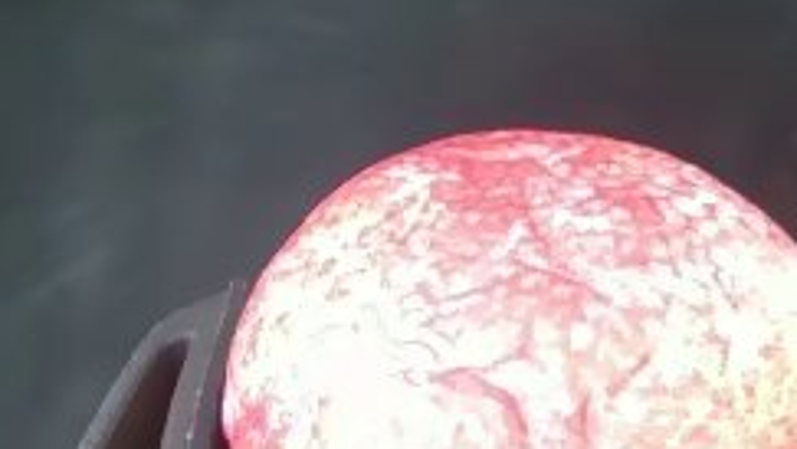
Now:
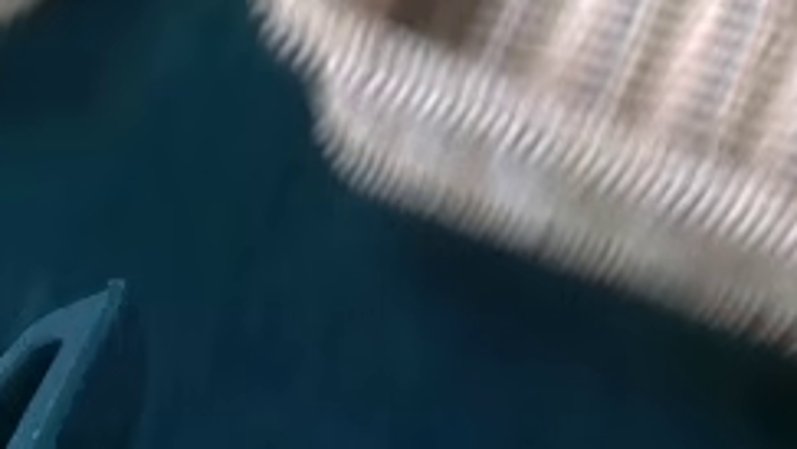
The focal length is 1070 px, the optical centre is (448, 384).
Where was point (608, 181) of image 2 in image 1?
out of view
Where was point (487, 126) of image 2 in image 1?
out of view
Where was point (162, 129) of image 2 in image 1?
out of view
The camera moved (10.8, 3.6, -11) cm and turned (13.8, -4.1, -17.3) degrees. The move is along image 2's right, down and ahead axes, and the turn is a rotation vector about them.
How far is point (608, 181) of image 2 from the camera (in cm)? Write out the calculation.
Same point in image 1: out of view, so can't triangulate
Depth by eye ≈ 20.1 cm
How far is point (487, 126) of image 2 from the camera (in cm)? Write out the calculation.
Same point in image 1: out of view, so can't triangulate
Depth by eye ≈ 20.4 cm
